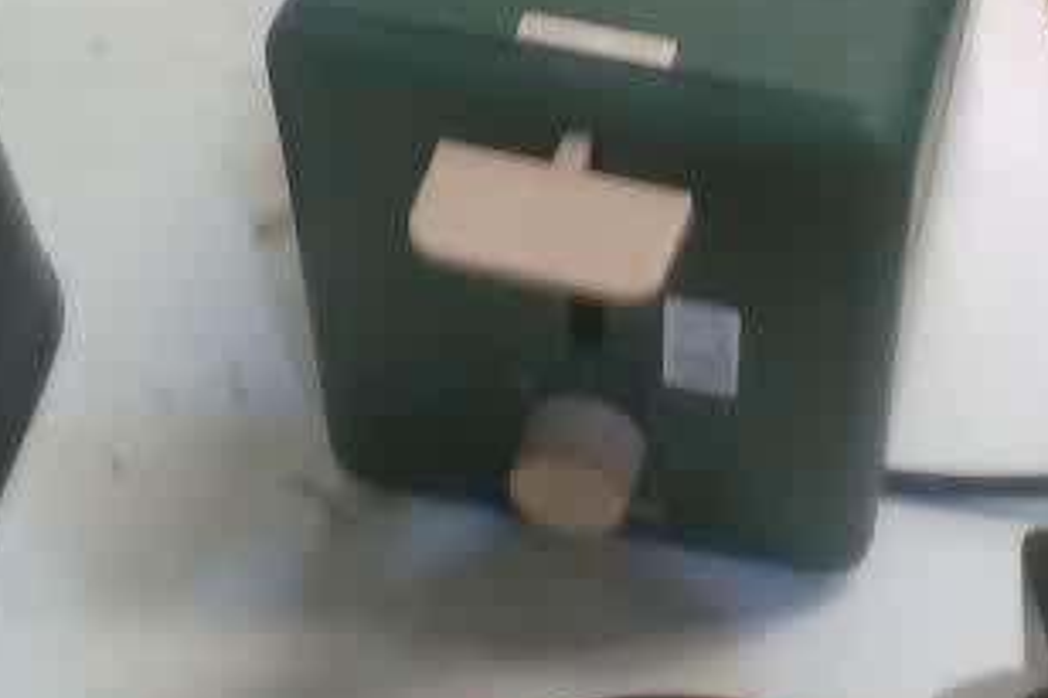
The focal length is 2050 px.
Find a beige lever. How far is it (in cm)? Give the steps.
Pixel: (539, 223)
Edges: (422, 180), (679, 244)
Span in the image = √((679 − 422)² + (244 − 180)²) = 265 px
Real span ≈ 5.0 cm
Distance = focal length × real span / span in the image = 2050 × 5.0 / 265 = 38.7 cm
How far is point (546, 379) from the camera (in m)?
0.455
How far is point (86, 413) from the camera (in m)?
0.530
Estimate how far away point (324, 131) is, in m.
0.407
